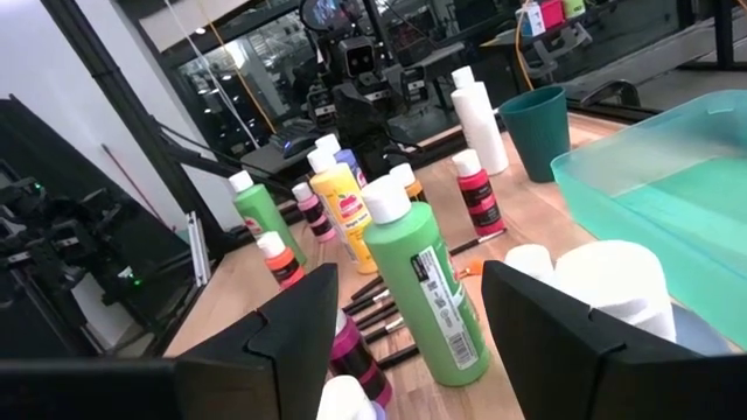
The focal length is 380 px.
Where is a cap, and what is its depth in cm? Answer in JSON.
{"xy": [385, 194], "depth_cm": 22.9}
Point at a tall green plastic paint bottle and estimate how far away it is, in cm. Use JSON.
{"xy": [403, 239], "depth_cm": 22.8}
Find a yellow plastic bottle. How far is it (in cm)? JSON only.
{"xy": [333, 182], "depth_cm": 42.7}
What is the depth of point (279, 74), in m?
3.00
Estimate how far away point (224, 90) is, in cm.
285.9
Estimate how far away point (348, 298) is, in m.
0.45
